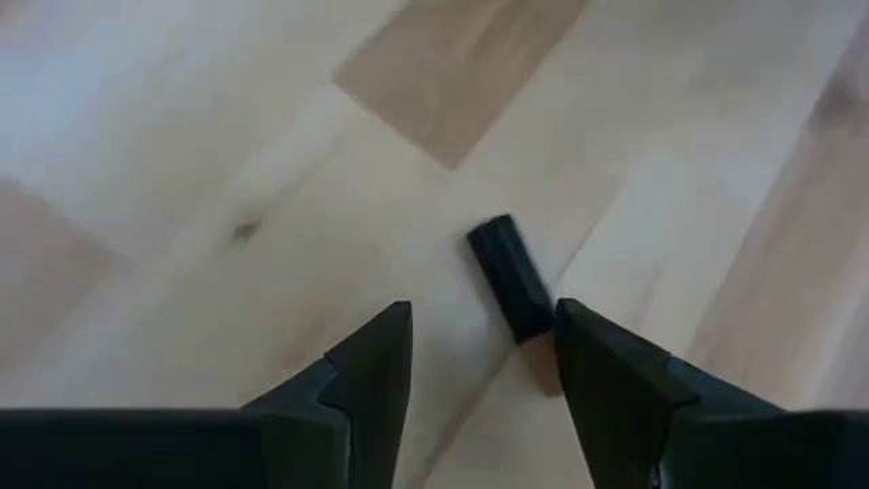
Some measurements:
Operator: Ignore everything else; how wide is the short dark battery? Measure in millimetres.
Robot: 13 millimeters.
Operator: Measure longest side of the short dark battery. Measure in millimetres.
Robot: 34 millimeters.
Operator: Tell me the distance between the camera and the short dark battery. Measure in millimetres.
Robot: 121 millimeters.
